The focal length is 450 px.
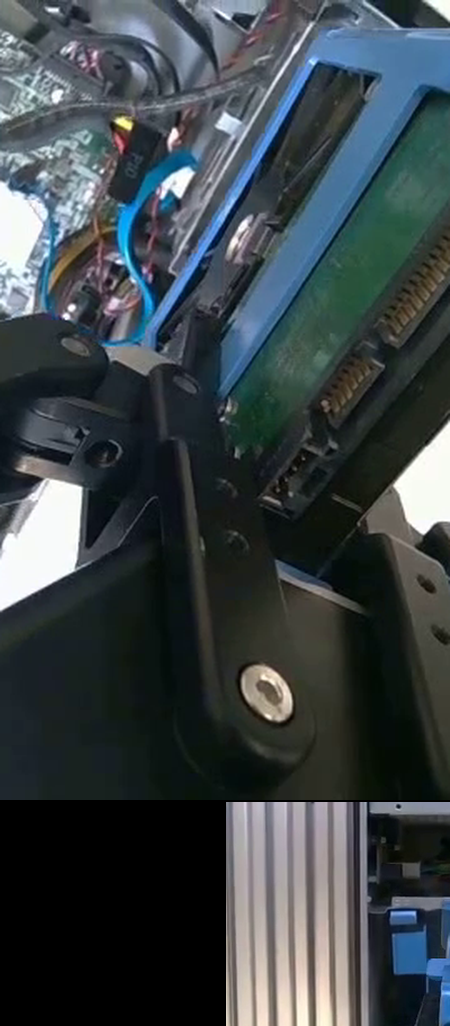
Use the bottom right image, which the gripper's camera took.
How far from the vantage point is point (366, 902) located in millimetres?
268

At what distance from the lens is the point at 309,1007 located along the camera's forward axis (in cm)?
45.5

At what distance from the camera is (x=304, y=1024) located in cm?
45.6

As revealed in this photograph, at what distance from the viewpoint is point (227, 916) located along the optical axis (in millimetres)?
461

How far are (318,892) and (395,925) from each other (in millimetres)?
176

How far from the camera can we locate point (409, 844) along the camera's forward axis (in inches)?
15.72

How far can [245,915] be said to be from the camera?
1.496ft

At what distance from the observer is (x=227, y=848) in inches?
17.93

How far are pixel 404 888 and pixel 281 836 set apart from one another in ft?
0.548

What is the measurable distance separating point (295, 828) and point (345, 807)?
53 millimetres

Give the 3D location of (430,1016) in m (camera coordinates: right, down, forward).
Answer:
(0.026, 0.029, 0.126)

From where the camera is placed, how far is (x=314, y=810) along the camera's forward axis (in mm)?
436

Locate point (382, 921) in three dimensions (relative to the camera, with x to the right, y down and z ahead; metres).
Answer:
(0.029, 0.005, 0.283)

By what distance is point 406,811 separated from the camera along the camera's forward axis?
0.840 feet

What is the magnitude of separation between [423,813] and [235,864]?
0.807ft

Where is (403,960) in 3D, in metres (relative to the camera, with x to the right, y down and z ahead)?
(0.040, 0.029, 0.277)
